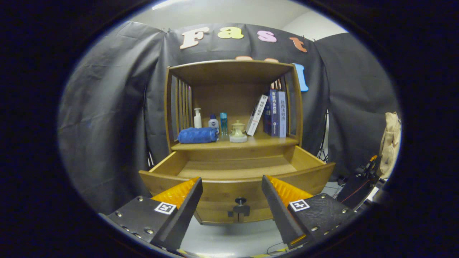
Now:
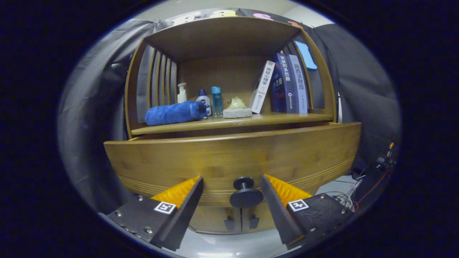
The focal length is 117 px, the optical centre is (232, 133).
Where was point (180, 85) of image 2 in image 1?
[196, 109]
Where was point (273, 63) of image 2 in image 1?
[266, 97]
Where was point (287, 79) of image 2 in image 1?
[274, 112]
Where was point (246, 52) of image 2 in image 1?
[247, 81]
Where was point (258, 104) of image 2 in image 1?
[252, 129]
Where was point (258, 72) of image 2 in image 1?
[255, 101]
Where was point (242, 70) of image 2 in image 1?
[243, 97]
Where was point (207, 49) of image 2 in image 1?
[217, 80]
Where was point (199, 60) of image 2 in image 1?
[210, 86]
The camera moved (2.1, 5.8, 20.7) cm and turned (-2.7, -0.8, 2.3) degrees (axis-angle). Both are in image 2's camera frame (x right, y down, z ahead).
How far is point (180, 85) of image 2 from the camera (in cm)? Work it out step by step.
In image 1: (196, 109)
Lens distortion: too large to triangulate
Depth ~ 43.5 cm
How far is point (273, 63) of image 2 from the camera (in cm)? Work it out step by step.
In image 1: (266, 97)
Lens distortion: too large to triangulate
Depth ~ 35.5 cm
